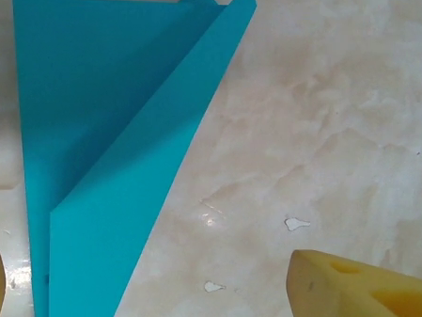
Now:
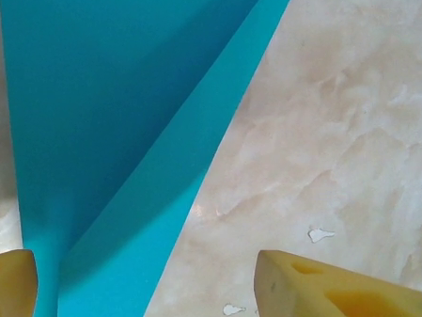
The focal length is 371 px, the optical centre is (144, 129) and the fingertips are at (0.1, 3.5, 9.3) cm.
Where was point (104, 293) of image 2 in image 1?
[92, 252]
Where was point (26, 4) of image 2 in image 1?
[35, 15]
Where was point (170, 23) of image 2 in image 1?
[150, 30]
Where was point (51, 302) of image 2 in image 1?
[45, 258]
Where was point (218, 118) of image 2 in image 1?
[190, 108]
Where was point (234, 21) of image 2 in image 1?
[204, 29]
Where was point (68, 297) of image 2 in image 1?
[58, 250]
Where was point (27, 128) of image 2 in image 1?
[33, 112]
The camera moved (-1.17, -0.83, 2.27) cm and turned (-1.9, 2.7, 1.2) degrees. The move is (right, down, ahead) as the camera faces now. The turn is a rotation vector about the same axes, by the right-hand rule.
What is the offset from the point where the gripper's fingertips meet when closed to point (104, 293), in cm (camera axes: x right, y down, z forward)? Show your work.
In image 1: (92, 252)
Lens distortion: small
With the camera's turn undone = (92, 252) rotated by (1.9, -2.7, -1.2) degrees = (77, 241)
Disparity in y = 241 − 293 = -52 px
Pixels from centre = 241 − 129 = 112 px
Depth = (focal length × move down − pixels from centre × move ahead) / disparity = (371 × (-0.83) − 112 × 2.27) / (-52) = (-307.93 − 254.24) / (-52) = -562.17 / (-52) = 10.8 cm
Right of the camera = (x − centre x) × depth / focal length = (104 − 144) × 10.8 / 371 = -1.2 cm
Down from the camera = (y − centre y) × depth / focal length = (293 − 129) × 10.8 / 371 = 4.8 cm
Offset = (right, down, depth) − fingertips = (-1.2, 4.8, 10.8) − (0.1, 3.5, 9.3) = (-1.3, 1.3, 1.5) cm
Between the fingers? no
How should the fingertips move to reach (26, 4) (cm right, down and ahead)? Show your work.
In image 1: (35, 15)
Lens distortion: small
With the camera's turn undone = (35, 15) rotated by (1.9, -2.7, -1.2) degrees = (12, 2)
Disparity in x = 12 − 26 = -14 px
Pixels from centre = 12 − 144 = -132 px
Depth = (focal length × move right − pixels from centre × move ahead) / disparity = (371 × (-1.17) − (-132) × 2.27) / (-14) = (-434.07 − (-299.64)) / (-14) = -134.43 / (-14) = 9.6 cm
Right of the camera = (x − centre x) × depth / focal length = (26 − 144) × 9.6 / 371 = -3.1 cm
Down from the camera = (y − centre y) × depth / focal length = (4 − 129) × 9.6 / 371 = -3.2 cm
Offset = (right, down, depth) − fingertips = (-3.1, -3.2, 9.6) − (0.1, 3.5, 9.3) = (-3.2, -6.7, 0.3) cm
Between the fingers? no
